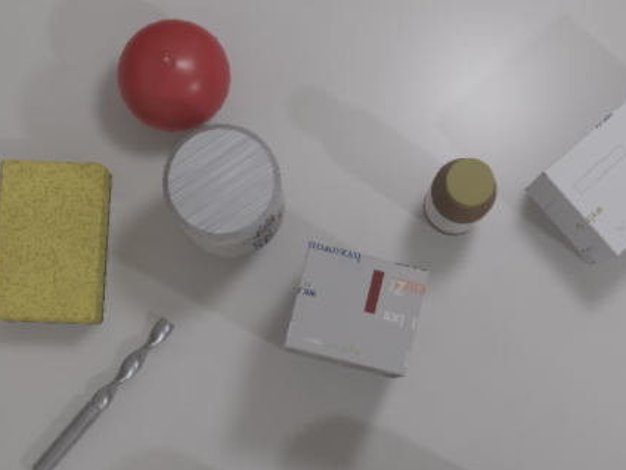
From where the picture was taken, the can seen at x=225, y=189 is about 32.2 in away.
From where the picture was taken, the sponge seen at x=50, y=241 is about 35.0 in away.
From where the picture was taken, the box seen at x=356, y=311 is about 31.3 in away.
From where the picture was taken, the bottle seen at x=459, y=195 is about 32.2 in away.
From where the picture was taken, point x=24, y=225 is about 35.0 in away.
